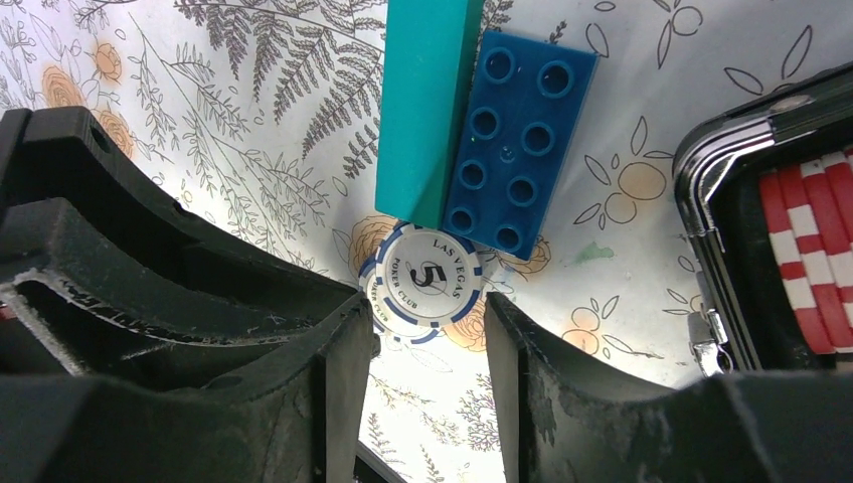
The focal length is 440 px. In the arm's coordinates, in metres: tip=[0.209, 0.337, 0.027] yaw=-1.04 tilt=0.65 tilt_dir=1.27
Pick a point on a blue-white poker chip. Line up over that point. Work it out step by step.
Blue-white poker chip: at (428, 262)
Spot straight below the gripper: (443, 285)
Gap right in the image ~ -0.006 m
Gap up in the image ~ 0.008 m
Image right, in the arm's axes = (cos(yaw), sin(yaw)) = (cos(-1.04), sin(-1.04)) = (0.506, -0.862)
Image up, in the arm's axes = (-sin(yaw), cos(yaw)) = (0.862, 0.506)
Move = gap right * image right + gap up * image up = -0.006 * (0.506, -0.862) + 0.008 * (0.862, 0.506) = (0.004, 0.009) m
Goal = tip + move = (0.209, 0.337) + (0.004, 0.009) = (0.213, 0.346) m
Distance to move = sqrt(0.004**2 + 0.009**2) = 0.010 m
Lined up to begin with (within 0.02 m)? 0.010 < 0.02, so yes
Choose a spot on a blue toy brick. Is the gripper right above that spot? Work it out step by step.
Blue toy brick: at (531, 74)
Spot straight below the gripper: (443, 285)
Gap right in the image ~ 0.027 m
Gap up in the image ~ 0.071 m
Image right, in the arm's axes = (cos(yaw), sin(yaw)) = (cos(-1.04), sin(-1.04)) = (0.506, -0.862)
Image up, in the arm's axes = (-sin(yaw), cos(yaw)) = (0.862, 0.506)
Move = gap right * image right + gap up * image up = 0.027 * (0.506, -0.862) + 0.071 * (0.862, 0.506) = (0.075, 0.013) m
Goal = tip + move = (0.209, 0.337) + (0.075, 0.013) = (0.284, 0.350) m
Distance to move = sqrt(0.075**2 + 0.013**2) = 0.076 m
Lined up (within 0.02 m)? 0.076 >= 0.02, so no
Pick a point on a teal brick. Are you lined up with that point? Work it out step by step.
Teal brick: at (434, 27)
Spot straight below the gripper: (443, 285)
Gap right in the image ~ -0.001 m
Gap up in the image ~ 0.084 m
Image right, in the arm's axes = (cos(yaw), sin(yaw)) = (cos(-1.04), sin(-1.04)) = (0.506, -0.862)
Image up, in the arm's axes = (-sin(yaw), cos(yaw)) = (0.862, 0.506)
Move = gap right * image right + gap up * image up = -0.001 * (0.506, -0.862) + 0.084 * (0.862, 0.506) = (0.072, 0.043) m
Goal = tip + move = (0.209, 0.337) + (0.072, 0.043) = (0.281, 0.380) m
Distance to move = sqrt(0.072**2 + 0.043**2) = 0.084 m
Lined up (within 0.02 m)? 0.084 >= 0.02, so no
